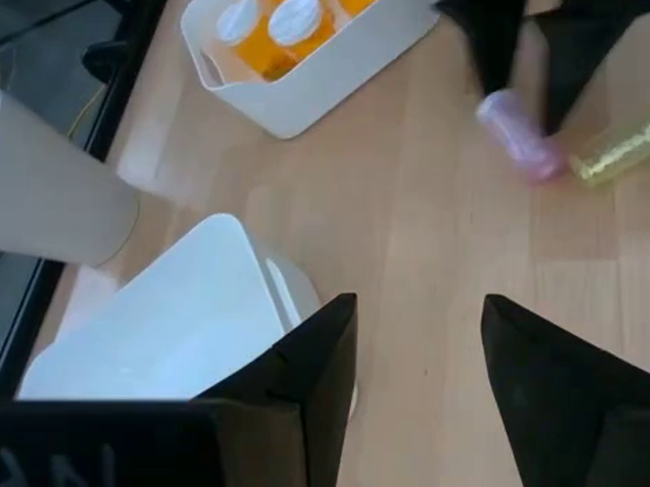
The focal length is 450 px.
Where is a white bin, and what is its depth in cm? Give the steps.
Position in the image: (40, 203)
Opposite edges: (22, 252), (44, 122)
Apparent size = √((44 - 22)² + (252 - 122)²) = 132 px
Actual size ≈ 11.6 cm
Depth = focal length × actual size / apparent size = 450 × 11.6 / 132 = 39.5 cm
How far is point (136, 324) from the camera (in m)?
0.30
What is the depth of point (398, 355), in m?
0.27
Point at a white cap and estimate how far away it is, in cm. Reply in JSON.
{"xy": [296, 18], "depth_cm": 33.5}
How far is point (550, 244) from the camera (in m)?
0.26
